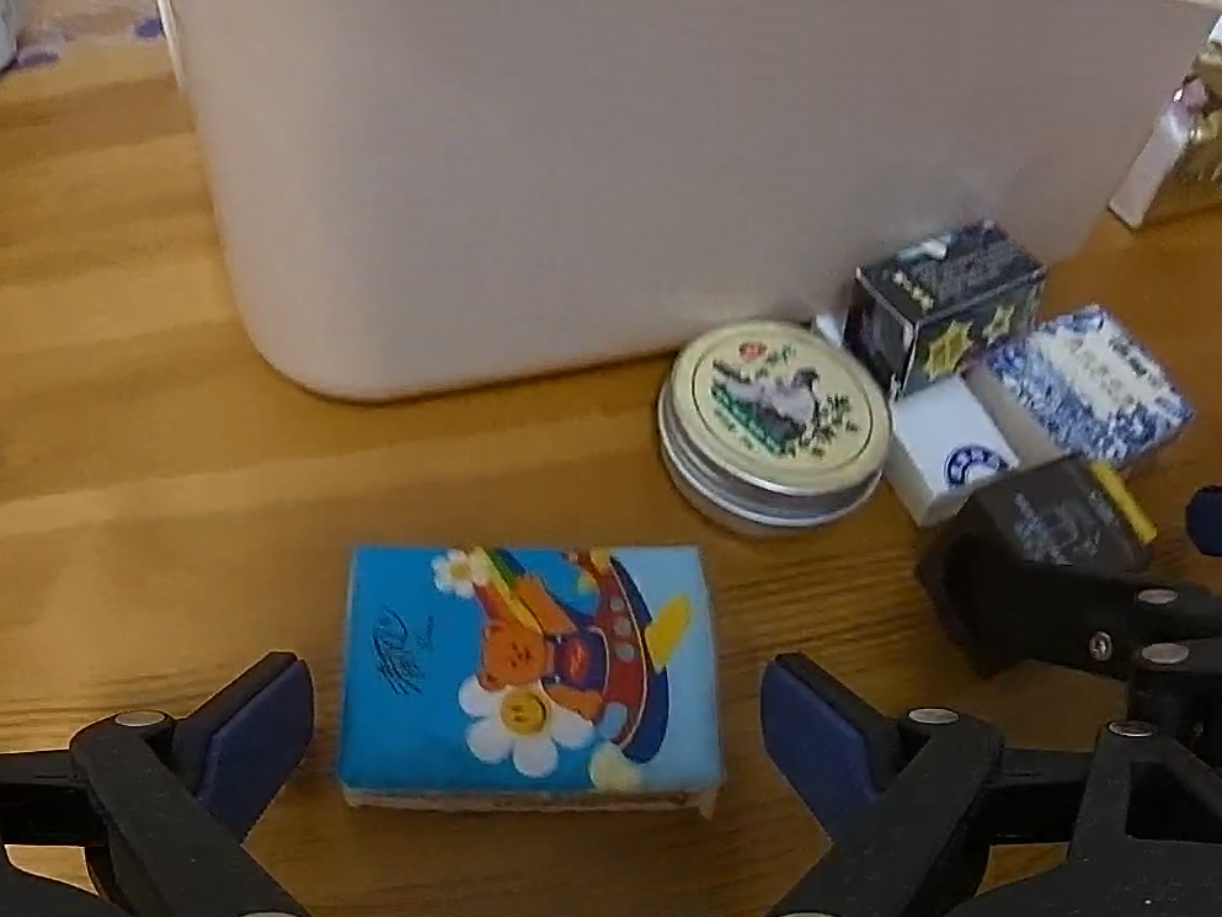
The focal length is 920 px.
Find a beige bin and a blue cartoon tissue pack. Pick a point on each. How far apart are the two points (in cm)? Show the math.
Beige bin: at (674, 57), depth ≈ 14.2 cm
Blue cartoon tissue pack: at (503, 678), depth ≈ 13.9 cm
Gap in the image plane ≈ 10.4 cm
Depth gap = 14.2 − 13.9 = 0.3 cm
Total distance = √(gap in the image plane² + depth gap²) = √(10.4² + 0.3²) = 10.4 cm
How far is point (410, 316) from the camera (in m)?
0.18
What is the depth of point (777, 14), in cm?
13.9
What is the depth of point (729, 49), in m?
0.14
